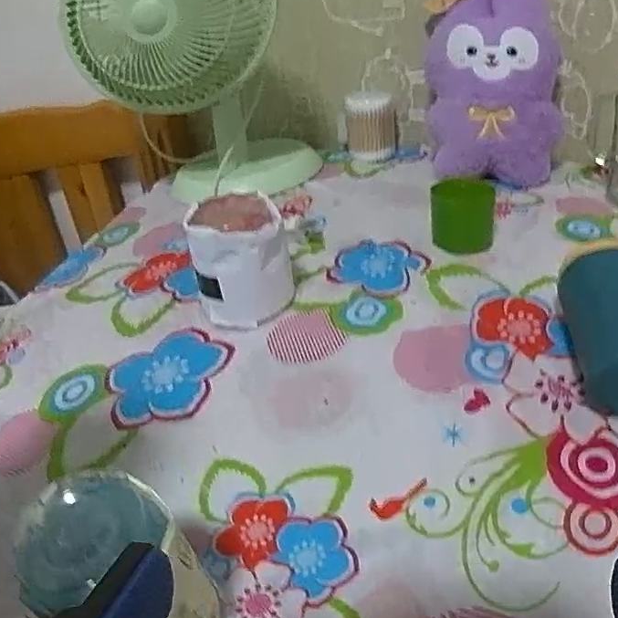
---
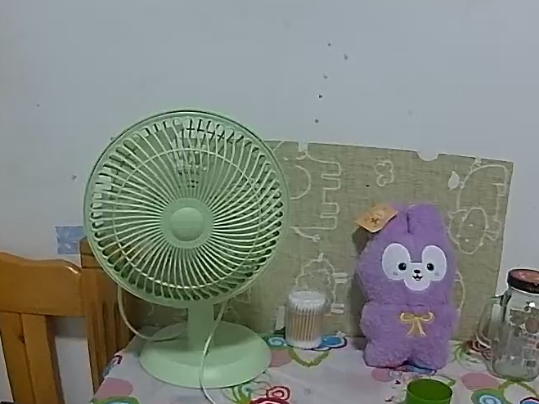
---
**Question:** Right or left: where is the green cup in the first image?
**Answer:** right

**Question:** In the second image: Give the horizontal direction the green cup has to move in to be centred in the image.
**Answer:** left

